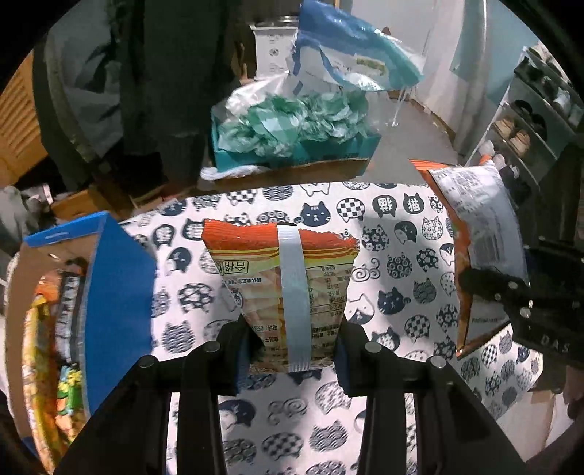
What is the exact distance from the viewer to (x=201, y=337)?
0.20 m

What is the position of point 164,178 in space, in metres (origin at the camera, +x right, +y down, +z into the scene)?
(-0.414, -0.221, 0.628)

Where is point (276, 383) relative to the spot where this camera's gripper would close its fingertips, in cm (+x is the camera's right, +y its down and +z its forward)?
(-1.4, 10.4, 6.6)

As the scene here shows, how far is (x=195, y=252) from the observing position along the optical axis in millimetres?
247

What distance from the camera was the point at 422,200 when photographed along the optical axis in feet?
0.97

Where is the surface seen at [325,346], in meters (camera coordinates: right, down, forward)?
(0.015, 0.043, 0.088)

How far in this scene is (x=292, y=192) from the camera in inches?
11.36

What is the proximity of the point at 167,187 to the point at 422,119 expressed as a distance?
1601 mm

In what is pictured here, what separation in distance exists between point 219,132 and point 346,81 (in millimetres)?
250

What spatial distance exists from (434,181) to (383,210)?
0.16 meters

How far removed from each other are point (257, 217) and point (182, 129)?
8.05 inches

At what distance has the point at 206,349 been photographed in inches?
2.94

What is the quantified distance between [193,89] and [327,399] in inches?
17.84

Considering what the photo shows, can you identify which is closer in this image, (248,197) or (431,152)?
(248,197)

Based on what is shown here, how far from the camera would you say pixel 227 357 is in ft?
0.24

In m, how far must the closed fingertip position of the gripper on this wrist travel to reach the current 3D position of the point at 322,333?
0.05

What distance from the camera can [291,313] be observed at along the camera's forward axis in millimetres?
83

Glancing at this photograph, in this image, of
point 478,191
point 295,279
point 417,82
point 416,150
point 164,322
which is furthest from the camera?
point 416,150

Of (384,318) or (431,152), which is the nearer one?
(384,318)

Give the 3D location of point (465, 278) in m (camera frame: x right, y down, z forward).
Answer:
(0.124, 0.023, 0.121)

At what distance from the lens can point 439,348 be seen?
0.710 feet

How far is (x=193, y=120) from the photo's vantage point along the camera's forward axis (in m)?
0.30

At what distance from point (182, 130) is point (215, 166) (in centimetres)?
10.8

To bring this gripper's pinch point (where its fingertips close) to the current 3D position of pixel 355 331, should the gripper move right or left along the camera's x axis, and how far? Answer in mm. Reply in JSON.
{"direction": "right", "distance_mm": 28}

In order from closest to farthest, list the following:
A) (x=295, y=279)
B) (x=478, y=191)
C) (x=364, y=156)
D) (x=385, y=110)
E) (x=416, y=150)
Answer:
1. (x=295, y=279)
2. (x=478, y=191)
3. (x=385, y=110)
4. (x=364, y=156)
5. (x=416, y=150)

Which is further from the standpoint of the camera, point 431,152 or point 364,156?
point 431,152

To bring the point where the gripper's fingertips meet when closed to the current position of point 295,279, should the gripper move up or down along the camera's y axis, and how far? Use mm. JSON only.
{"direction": "up", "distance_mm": 22}
